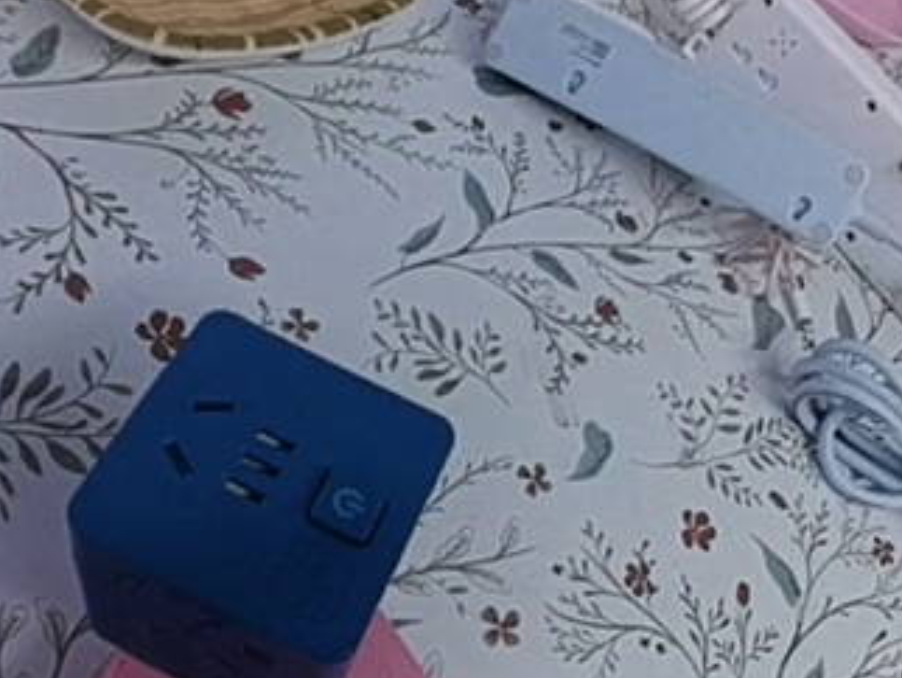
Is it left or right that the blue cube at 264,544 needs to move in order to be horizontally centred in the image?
right

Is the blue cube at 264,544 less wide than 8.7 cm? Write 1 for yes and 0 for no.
1

